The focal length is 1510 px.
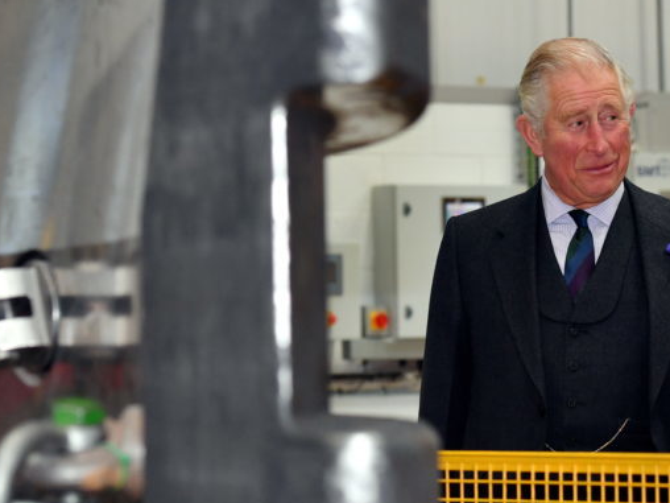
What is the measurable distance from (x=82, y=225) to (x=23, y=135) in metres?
0.09

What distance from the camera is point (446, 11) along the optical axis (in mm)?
5845

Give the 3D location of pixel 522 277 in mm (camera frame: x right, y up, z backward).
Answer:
(282, -40, -2264)

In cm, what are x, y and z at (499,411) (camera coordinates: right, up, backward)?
(24, -23, -221)

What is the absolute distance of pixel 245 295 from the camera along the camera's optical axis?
72 centimetres

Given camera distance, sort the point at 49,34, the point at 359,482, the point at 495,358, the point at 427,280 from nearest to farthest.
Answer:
the point at 359,482, the point at 49,34, the point at 495,358, the point at 427,280

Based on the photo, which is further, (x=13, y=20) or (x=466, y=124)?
(x=466, y=124)

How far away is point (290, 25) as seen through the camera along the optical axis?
708 mm

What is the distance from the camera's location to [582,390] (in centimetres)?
219

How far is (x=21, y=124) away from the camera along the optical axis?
2.85 feet

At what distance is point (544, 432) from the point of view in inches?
85.9

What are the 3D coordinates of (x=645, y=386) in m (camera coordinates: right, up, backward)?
(0.45, -0.19, -2.17)

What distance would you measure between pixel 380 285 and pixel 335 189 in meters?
0.38

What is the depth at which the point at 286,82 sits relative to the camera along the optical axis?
28.0 inches

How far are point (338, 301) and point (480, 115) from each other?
0.92 metres

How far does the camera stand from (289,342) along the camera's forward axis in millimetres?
712

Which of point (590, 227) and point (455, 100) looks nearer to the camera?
point (590, 227)

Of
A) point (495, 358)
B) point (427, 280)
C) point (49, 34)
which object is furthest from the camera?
point (427, 280)

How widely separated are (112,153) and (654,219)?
1.64 meters

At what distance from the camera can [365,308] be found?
5.37 metres

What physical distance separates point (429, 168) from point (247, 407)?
15.8 ft

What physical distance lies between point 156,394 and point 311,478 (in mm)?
103
